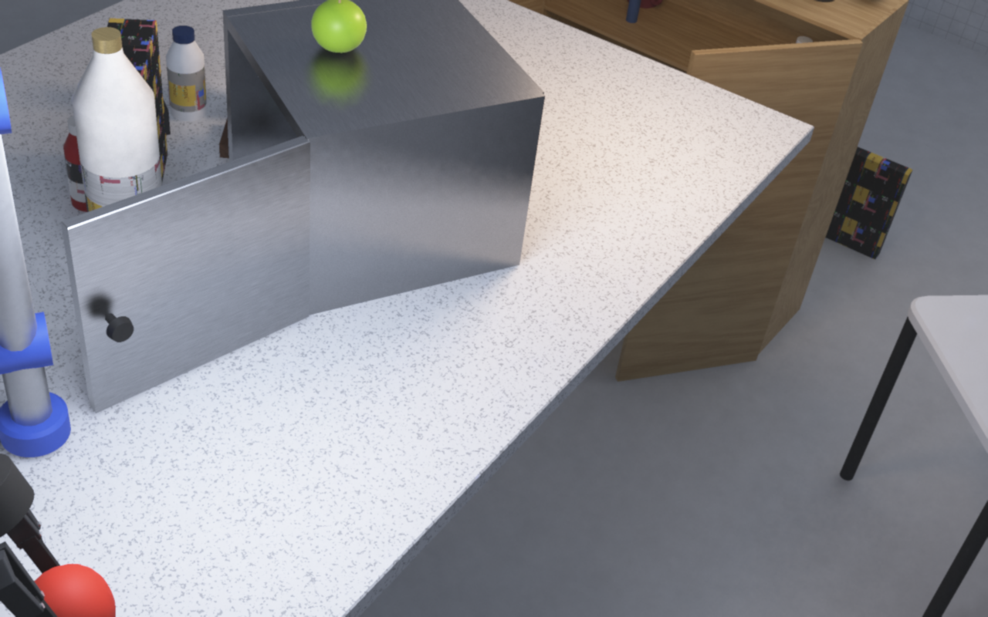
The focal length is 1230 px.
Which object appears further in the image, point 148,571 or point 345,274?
point 345,274

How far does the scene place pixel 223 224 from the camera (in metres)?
1.289

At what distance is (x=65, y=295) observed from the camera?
4.779 ft

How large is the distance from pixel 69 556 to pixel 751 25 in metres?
1.903

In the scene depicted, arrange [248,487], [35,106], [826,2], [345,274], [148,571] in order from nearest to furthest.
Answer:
1. [148,571]
2. [248,487]
3. [345,274]
4. [35,106]
5. [826,2]

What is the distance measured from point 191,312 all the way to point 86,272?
15.3 centimetres

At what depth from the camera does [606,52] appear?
2039 millimetres

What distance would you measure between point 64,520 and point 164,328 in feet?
0.741

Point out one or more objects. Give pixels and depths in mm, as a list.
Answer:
- bottle [186,75]: 1711 mm

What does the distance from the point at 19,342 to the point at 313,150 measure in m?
0.361

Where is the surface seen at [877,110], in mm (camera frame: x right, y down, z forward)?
(1128, -583, 3625)

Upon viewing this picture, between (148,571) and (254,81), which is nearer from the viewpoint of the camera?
(148,571)

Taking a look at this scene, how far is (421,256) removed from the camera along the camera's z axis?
4.918 ft

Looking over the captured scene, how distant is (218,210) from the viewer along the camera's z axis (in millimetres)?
1273

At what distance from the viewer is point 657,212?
171.0 centimetres

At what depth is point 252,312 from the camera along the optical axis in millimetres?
1397

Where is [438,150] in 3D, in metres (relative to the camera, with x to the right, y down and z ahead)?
(-0.063, -0.180, 1.404)

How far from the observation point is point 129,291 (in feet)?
4.108
